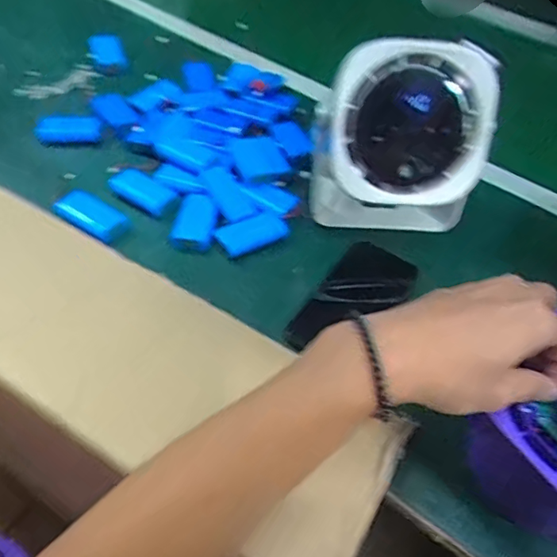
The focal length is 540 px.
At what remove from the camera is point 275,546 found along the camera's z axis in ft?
1.048

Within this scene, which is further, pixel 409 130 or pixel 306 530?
pixel 409 130

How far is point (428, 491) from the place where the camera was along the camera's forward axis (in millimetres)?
403

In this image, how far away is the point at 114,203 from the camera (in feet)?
1.887

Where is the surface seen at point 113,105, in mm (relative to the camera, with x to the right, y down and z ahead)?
(-210, -220, 686)

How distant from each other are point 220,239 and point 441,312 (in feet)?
0.942

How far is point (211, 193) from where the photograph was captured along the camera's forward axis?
1.890 feet

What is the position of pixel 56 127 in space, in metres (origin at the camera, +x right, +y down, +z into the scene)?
(-0.267, -0.182, 0.652)

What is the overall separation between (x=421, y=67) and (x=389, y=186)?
10.6 centimetres

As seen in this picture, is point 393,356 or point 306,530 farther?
point 306,530

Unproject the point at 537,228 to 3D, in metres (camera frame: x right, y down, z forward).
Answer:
(0.295, -0.057, 0.615)

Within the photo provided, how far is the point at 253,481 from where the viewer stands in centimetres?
28.6

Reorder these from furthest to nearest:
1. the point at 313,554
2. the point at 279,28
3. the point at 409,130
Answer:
the point at 279,28, the point at 409,130, the point at 313,554

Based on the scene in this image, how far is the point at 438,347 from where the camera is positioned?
290 mm

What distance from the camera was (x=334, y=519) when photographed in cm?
34.9

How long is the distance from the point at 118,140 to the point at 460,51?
40.0 cm

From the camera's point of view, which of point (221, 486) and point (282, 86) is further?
point (282, 86)

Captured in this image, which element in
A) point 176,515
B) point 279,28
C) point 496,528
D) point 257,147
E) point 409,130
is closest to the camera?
point 176,515

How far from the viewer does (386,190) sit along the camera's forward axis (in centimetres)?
50.9

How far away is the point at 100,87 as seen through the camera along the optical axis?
74.7cm

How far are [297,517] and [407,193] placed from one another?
307mm

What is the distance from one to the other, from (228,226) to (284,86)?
0.310 metres

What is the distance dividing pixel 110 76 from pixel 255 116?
22.1 cm
